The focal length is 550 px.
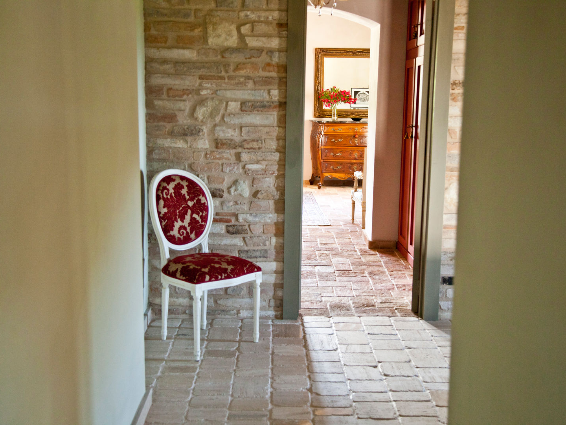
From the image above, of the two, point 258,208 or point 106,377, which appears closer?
point 106,377

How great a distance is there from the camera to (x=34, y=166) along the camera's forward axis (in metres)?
1.26

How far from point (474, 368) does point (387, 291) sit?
3.23 m

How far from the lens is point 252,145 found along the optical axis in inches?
144

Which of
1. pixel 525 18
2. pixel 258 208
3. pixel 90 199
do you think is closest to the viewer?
pixel 525 18

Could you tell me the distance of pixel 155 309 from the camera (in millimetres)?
3801

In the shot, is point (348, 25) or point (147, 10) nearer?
point (147, 10)

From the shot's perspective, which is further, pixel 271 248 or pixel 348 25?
pixel 348 25

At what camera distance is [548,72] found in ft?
2.99

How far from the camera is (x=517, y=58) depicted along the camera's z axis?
3.34 ft

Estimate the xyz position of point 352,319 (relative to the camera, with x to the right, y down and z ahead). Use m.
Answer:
(0.49, 0.75, 3.83)

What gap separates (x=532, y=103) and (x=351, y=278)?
384cm

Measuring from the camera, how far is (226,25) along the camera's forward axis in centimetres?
352

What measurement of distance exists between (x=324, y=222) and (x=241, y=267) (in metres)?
3.63

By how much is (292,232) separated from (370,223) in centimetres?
219

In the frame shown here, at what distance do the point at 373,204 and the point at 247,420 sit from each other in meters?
3.36

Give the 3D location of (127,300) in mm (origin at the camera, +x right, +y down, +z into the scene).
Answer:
(-651, 370, 2291)

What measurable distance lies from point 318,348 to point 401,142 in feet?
8.96

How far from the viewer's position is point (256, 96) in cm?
360

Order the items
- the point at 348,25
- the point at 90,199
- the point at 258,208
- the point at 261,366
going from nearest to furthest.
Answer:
the point at 90,199, the point at 261,366, the point at 258,208, the point at 348,25

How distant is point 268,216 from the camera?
12.2 feet

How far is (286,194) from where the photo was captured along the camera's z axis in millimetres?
3658

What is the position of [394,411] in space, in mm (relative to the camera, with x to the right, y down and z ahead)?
(544, 968, 2655)
